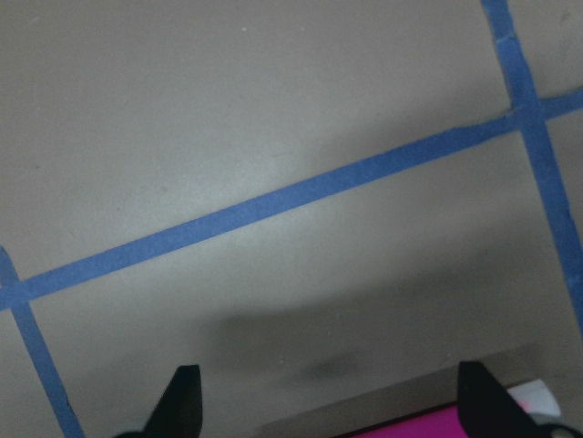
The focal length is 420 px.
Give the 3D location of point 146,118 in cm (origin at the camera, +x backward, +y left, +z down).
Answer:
(-18.0, 6.4, -4.3)

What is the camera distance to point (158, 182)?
0.183 m

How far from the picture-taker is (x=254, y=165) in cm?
17.9

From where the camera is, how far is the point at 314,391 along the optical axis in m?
0.187

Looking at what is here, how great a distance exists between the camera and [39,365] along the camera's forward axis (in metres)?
0.197

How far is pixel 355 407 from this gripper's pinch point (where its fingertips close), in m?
0.039

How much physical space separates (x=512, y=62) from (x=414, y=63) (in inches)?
1.51

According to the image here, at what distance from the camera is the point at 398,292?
0.179m

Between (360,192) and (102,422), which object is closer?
(360,192)

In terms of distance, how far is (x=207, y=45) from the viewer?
0.175 m

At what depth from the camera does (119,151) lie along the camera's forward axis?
0.183m

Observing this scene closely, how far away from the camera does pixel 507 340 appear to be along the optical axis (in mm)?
178

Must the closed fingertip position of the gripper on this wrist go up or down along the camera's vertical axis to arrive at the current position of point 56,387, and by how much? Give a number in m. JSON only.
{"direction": "down", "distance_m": 0.021}

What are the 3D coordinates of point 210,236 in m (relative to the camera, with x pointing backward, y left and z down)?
(-0.184, 0.037, 0.008)

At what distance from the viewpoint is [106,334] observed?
0.192 meters

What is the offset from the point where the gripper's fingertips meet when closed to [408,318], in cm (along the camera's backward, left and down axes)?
(-2.0, -3.7, -1.6)

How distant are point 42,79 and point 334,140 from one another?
12.9 centimetres

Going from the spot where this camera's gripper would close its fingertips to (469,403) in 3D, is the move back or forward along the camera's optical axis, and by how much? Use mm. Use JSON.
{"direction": "back", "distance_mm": 24}

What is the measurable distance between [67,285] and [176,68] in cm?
10.8

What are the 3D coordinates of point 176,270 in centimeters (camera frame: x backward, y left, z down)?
(-18.7, 5.3, 2.3)

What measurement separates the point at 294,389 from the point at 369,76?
13.8 cm

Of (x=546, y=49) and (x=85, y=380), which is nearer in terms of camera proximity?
(x=546, y=49)

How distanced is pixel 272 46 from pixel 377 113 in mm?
51

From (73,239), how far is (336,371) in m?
0.131
